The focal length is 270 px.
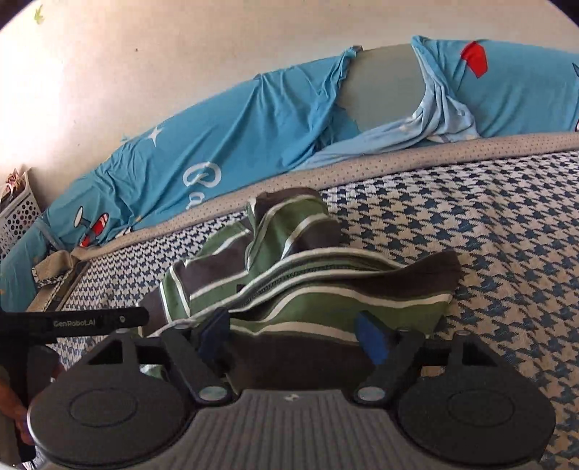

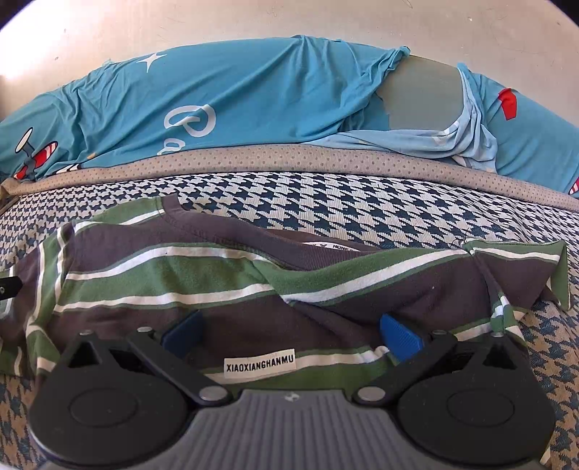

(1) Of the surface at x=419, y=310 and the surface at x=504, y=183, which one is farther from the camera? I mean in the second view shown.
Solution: The surface at x=504, y=183
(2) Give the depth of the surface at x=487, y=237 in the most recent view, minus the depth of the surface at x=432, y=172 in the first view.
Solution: -3.8 in
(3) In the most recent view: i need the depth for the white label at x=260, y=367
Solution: 4.9 in
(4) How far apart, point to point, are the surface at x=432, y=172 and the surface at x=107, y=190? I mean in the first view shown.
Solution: 22.5 in
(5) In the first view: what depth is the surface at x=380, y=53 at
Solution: 11.2 in
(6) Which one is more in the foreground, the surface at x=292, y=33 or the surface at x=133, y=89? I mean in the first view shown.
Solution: The surface at x=292, y=33
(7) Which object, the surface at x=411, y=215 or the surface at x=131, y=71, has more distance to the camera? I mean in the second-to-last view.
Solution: The surface at x=131, y=71
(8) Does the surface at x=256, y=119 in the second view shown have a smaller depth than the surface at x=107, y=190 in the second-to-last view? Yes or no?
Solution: Yes
